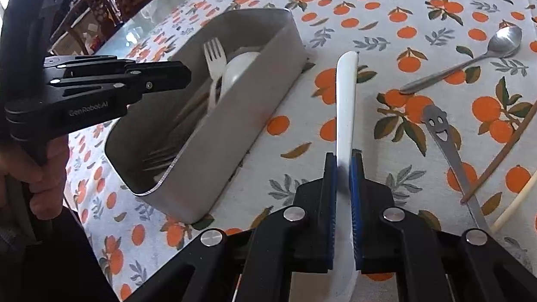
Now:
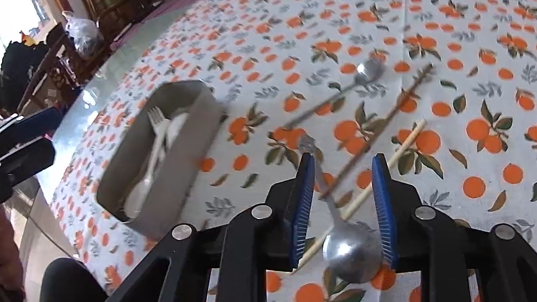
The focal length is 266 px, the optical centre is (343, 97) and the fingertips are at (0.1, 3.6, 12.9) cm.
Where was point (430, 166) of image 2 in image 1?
out of view
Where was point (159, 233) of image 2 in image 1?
[187, 215]
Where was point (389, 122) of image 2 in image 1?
out of view
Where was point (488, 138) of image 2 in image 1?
out of view
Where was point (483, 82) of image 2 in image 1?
out of view
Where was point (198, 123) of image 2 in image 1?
[272, 67]
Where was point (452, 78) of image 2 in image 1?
out of view
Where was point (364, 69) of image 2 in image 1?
[507, 35]
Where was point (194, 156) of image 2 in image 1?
[260, 111]
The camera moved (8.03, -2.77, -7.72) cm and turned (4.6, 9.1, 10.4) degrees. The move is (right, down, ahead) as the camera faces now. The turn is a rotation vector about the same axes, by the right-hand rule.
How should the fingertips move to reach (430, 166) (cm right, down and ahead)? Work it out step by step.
In image 1: out of view, so can't triangulate
Estimated depth ≈ 22.8 cm
Right of the camera ≈ 8.0 cm
Down from the camera ≈ 6.3 cm
From the fingertips = (right, down, depth) - fingertips = (8.0, 6.3, 22.8) - (0.1, 3.6, 12.9) = (7.9, 2.7, 9.9) cm
Between the fingers? no
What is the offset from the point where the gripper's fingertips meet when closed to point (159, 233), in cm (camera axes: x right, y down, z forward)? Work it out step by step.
In image 1: (187, 215)
Lens distortion: too large to triangulate
Estimated depth ≈ 20.6 cm
Right of the camera ≈ -19.8 cm
Down from the camera ≈ 14.7 cm
From the fingertips = (right, down, depth) - fingertips = (-19.8, 14.7, 20.6) - (0.1, 3.6, 12.9) = (-19.9, 11.1, 7.7) cm
Between the fingers? no
